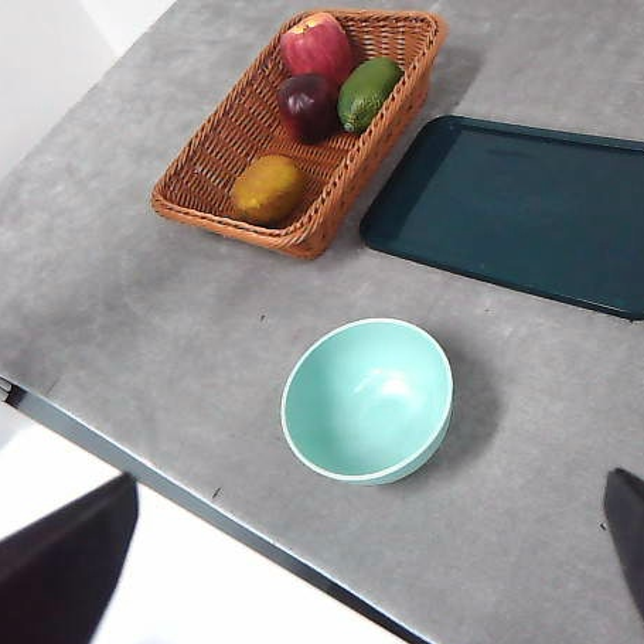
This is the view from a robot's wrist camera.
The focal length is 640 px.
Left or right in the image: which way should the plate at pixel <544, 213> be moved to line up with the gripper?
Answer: left
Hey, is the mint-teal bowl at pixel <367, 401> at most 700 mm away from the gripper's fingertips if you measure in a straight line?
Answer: yes
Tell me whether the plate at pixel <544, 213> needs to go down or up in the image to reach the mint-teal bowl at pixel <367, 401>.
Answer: down
